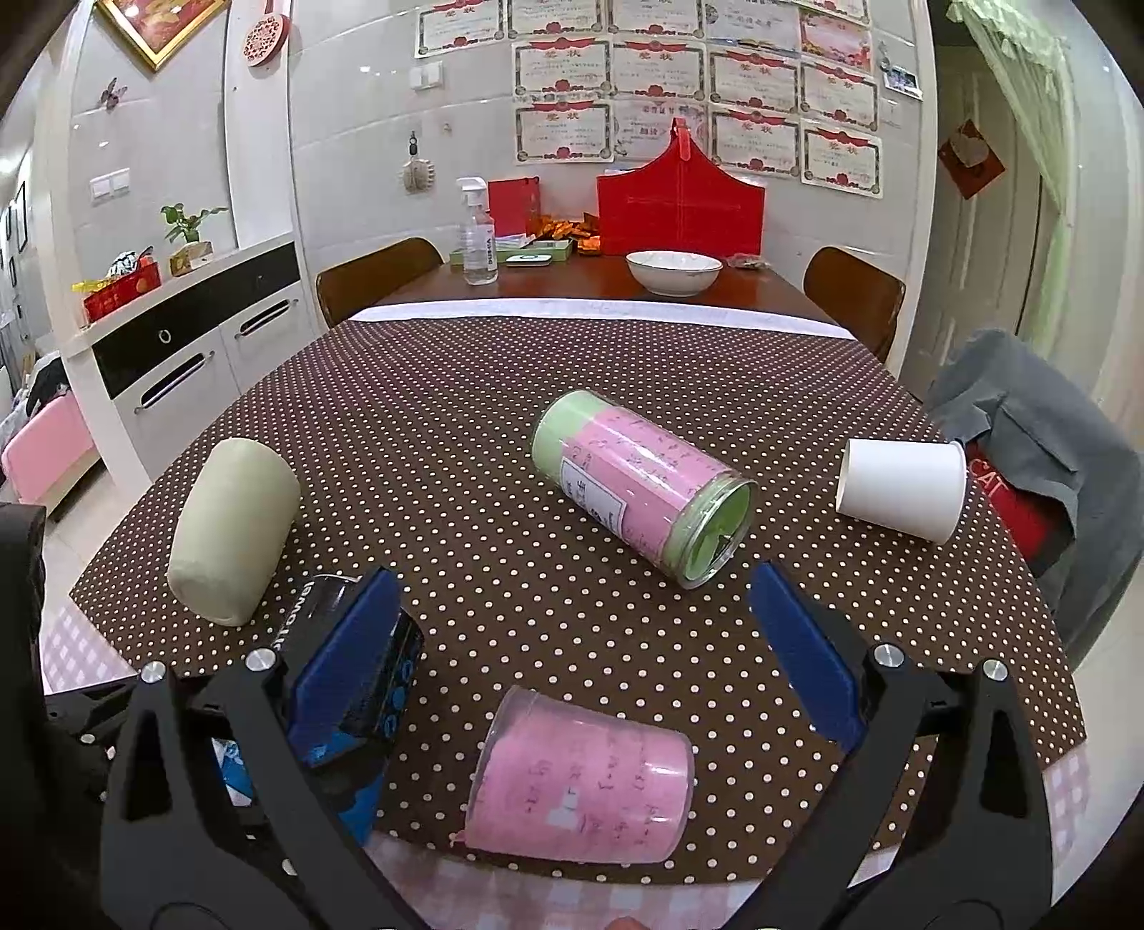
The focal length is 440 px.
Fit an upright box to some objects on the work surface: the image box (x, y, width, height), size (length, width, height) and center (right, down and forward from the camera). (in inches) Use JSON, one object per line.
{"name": "pink and green can", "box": [532, 391, 224, 198], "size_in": [5.3, 2.5, 2.6], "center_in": [1.3, 0.7, 10.2]}

